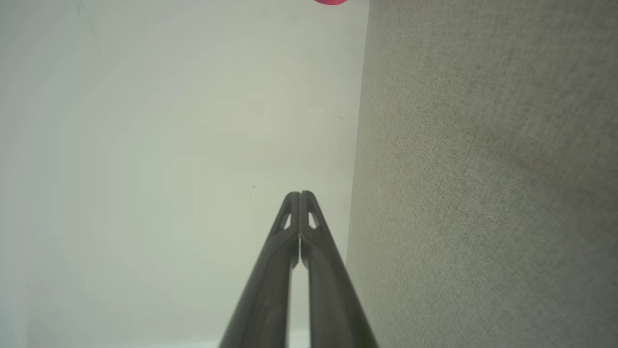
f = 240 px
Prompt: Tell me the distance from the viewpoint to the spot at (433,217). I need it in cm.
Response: Somewhere near 20.3 cm.

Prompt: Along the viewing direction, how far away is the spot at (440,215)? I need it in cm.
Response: 19.5 cm or so.

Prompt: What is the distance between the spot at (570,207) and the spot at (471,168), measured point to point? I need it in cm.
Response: My estimate is 6.2 cm.

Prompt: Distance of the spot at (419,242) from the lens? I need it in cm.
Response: Approximately 22.6 cm.

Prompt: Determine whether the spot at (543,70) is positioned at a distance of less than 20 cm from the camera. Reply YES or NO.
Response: YES.

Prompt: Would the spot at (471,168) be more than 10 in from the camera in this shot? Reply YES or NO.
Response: NO.

